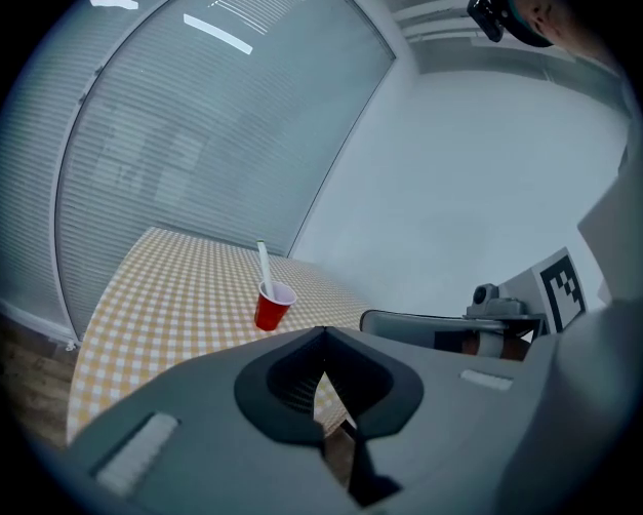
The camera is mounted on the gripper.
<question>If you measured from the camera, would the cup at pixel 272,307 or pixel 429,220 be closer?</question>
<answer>The cup at pixel 272,307.</answer>
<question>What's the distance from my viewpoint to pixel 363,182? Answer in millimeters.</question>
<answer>652 mm.</answer>
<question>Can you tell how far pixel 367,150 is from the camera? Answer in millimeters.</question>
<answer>642 mm.</answer>
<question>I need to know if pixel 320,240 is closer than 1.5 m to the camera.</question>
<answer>Yep.</answer>
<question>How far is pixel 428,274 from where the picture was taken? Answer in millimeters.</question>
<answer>489 mm.</answer>
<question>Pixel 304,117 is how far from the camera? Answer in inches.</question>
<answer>20.5 in.</answer>
